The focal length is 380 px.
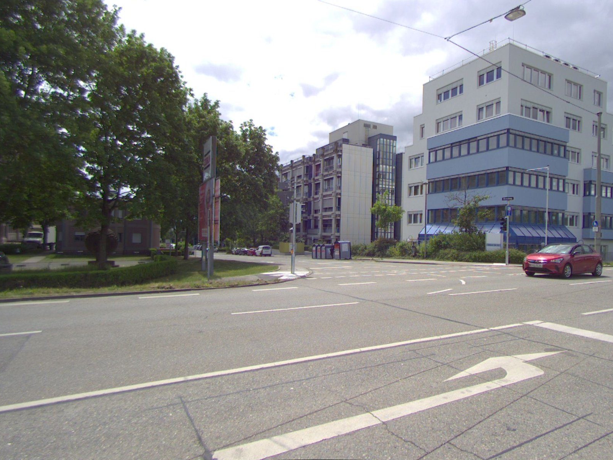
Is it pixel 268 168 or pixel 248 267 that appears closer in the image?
pixel 248 267

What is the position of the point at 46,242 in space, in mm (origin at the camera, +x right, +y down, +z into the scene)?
(-33827, 1578, 50769)

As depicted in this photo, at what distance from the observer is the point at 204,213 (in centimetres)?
1957

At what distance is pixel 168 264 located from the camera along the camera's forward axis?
1912 cm

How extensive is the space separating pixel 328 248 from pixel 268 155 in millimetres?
16572

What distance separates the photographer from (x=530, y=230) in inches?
1462

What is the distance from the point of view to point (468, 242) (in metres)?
29.5

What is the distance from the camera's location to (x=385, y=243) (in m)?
39.4

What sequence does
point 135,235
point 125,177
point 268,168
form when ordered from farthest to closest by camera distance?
point 135,235
point 268,168
point 125,177

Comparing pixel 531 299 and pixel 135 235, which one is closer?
pixel 531 299

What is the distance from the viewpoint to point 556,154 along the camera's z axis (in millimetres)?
40562

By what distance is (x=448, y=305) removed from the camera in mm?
8149

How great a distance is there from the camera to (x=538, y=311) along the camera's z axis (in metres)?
7.56

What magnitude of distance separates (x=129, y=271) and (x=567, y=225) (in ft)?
154

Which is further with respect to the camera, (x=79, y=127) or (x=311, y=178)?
(x=311, y=178)

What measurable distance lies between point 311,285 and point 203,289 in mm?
3159

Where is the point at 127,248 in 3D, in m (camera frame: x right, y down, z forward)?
(-22.09, 2.21, 47.63)

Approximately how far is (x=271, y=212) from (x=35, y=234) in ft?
124

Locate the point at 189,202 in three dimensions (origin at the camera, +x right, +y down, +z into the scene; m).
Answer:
(-7.58, -1.71, 24.97)

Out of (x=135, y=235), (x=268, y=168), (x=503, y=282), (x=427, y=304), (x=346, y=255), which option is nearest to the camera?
(x=427, y=304)

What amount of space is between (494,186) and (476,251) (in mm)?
12754

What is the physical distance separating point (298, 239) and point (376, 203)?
100 feet

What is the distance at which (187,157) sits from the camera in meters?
23.2
